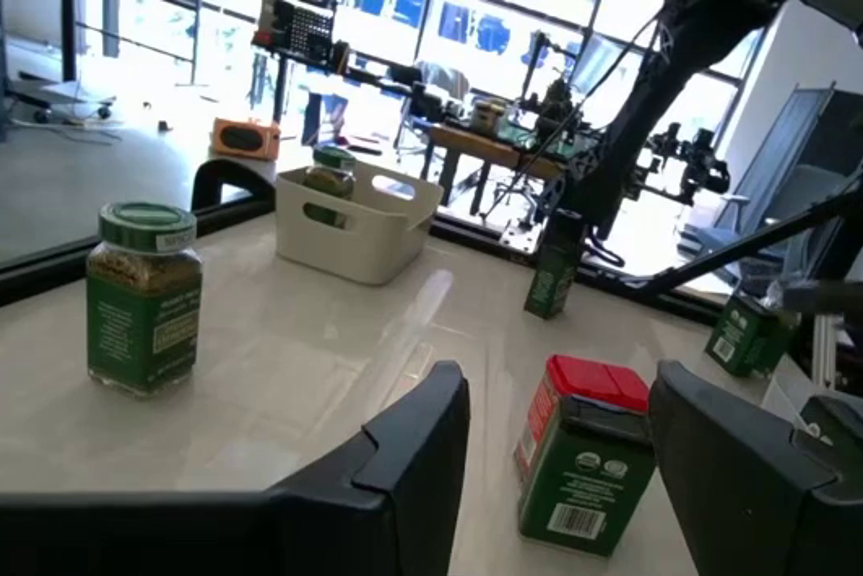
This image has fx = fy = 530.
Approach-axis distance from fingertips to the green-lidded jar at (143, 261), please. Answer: 20.9cm
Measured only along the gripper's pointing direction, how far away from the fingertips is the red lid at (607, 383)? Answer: 19.3cm
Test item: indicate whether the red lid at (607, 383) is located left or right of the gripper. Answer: Right
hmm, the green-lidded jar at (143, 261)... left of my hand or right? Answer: Left
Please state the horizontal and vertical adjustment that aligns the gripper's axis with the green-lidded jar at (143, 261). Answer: Left: 23.3cm, down: 3.1cm
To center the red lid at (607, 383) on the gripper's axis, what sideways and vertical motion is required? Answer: Right: 5.0cm, down: 10.5cm
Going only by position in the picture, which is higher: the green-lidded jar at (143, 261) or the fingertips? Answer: The green-lidded jar at (143, 261)
